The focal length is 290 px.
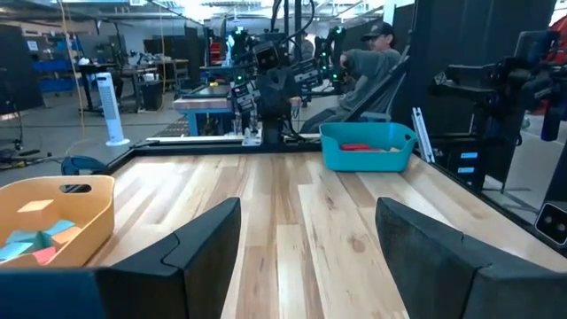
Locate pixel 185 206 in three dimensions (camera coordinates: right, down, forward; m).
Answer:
(-0.173, 0.076, 0.496)

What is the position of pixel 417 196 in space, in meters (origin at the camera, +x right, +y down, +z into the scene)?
(0.237, 0.061, 0.513)

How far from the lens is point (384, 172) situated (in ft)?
2.035

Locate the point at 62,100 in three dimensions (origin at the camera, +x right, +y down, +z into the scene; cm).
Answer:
(-380.2, -105.0, 484.5)

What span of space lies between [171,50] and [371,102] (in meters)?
4.653

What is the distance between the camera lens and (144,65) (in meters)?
4.580

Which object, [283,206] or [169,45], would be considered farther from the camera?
[169,45]

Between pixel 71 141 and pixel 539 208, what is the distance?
493.8 cm

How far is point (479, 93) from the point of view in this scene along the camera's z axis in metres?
0.736

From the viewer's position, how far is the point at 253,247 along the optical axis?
0.386m

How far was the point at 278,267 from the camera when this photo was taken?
34.9cm

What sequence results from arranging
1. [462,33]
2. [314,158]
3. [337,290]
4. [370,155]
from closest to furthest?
1. [337,290]
2. [370,155]
3. [314,158]
4. [462,33]

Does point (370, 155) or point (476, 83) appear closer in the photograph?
point (370, 155)

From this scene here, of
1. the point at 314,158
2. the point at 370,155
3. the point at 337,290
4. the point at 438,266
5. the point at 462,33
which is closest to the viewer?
the point at 438,266

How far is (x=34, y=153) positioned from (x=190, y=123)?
8.890 ft

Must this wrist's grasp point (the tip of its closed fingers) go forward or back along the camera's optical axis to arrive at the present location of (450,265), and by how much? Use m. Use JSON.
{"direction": "back", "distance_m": 0.043}

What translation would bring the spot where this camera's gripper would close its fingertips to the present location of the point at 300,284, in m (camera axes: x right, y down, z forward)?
(0.007, 0.118, 0.211)

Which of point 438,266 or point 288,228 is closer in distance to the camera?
point 438,266

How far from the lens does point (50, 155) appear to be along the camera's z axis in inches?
125.90

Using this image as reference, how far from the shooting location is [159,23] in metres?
4.430

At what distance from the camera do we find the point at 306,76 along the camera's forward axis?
582 millimetres

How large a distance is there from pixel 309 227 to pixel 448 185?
313 mm

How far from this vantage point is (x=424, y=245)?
0.076 m

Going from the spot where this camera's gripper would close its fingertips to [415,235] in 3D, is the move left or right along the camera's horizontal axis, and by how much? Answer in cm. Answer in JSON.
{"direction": "right", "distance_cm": 2.6}

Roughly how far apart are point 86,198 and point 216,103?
1394mm

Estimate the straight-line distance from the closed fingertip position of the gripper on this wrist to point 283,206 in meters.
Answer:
0.385

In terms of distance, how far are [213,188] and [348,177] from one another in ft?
0.895
